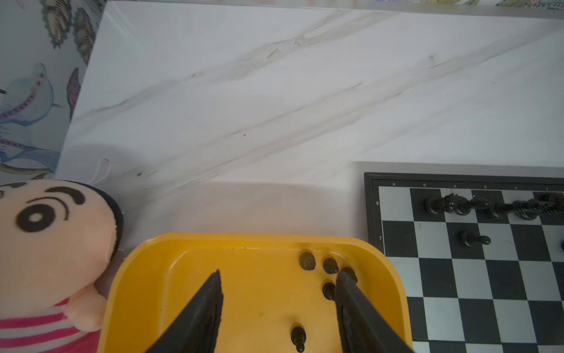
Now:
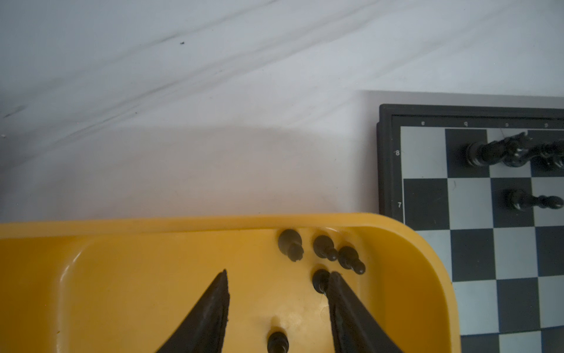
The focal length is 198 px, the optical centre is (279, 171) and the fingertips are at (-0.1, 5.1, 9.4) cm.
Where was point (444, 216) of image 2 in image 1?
[413, 248]
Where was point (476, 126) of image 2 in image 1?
[432, 187]
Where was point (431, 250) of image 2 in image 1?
[391, 265]
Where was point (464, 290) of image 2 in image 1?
[433, 304]
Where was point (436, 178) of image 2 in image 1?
[405, 221]
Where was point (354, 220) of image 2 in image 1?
[343, 240]
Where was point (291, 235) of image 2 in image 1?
[308, 255]
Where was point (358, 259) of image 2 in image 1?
[354, 276]
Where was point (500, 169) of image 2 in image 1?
[453, 216]
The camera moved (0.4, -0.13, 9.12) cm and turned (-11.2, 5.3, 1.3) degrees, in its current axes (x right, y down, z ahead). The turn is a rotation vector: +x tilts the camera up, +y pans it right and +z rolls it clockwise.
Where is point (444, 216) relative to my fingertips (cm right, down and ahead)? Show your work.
Same point in image 1: (413, 248)
Lens distortion: small
Without the rotation = (413, 248) rotated by (11.2, -5.3, -1.3) degrees = (383, 201)
Parallax in x = 383 - 444 = -61 px
Pixels from centre = 383 - 279 = 104 px
Depth = (focal length * move right - pixels from centre * move ahead) / parallax = (198 * 0.4 - 104 * 9.12) / (-61) = (79.2 - 948.48) / (-61) = -869.28 / (-61) = 14.3 cm
Right of the camera ~ 12.0 cm
Down from the camera ~ 3.0 cm
Offset = (right, down, depth) - fingertips = (12.0, 3.0, 14.3) - (-0.1, 5.1, 9.4) = (12.1, -2.1, 4.9) cm
Would the fingertips close on that exact spot? no
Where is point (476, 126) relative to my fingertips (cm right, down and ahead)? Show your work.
Same point in image 1: (432, 187)
Lens distortion: small
Without the rotation = (432, 187) rotated by (11.2, -5.3, -1.3) degrees = (405, 145)
Parallax in x = 405 - 476 = -71 px
Pixels from centre = 405 - 279 = 126 px
Depth = (focal length * move right - pixels from centre * move ahead) / parallax = (198 * 0.4 - 126 * 9.12) / (-71) = (79.2 - 1149.12) / (-71) = -1069.92 / (-71) = 15.1 cm
Right of the camera ~ 15.1 cm
Down from the camera ~ -3.2 cm
Offset = (right, down, depth) - fingertips = (15.1, -3.2, 15.1) - (-0.1, 5.1, 9.4) = (15.2, -8.3, 5.7) cm
Would the fingertips close on that exact spot? no
